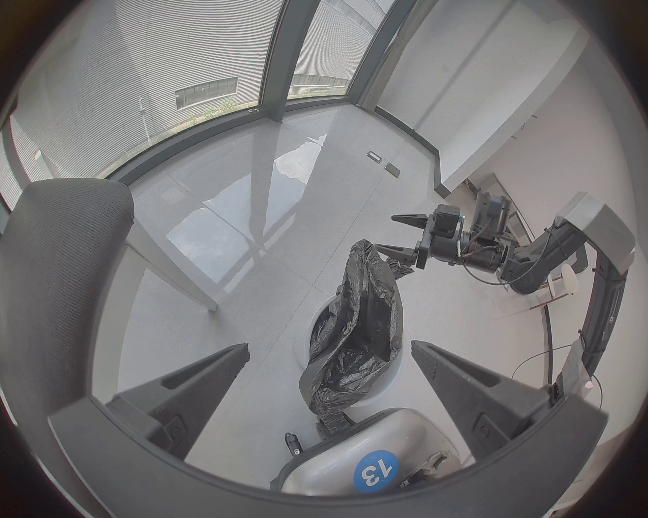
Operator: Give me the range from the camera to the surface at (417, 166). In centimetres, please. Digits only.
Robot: 141.2
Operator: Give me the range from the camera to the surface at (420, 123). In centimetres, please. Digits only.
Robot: 168.4
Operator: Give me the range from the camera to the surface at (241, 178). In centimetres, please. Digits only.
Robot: 66.1
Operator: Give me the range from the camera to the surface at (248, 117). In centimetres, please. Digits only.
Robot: 81.2
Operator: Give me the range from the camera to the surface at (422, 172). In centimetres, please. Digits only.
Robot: 138.5
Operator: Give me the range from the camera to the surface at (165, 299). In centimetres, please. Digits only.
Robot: 39.2
